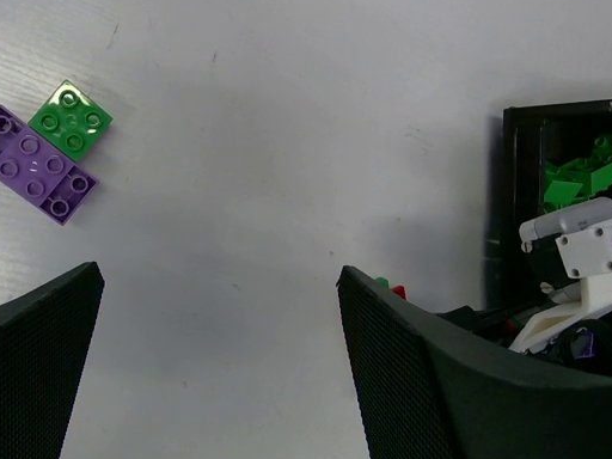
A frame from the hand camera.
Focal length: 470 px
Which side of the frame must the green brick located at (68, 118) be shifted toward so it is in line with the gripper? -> right
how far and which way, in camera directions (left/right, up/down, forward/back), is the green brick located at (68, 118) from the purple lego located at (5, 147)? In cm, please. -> right 3 centimetres, then up 2 centimetres, then forward 1 centimetre
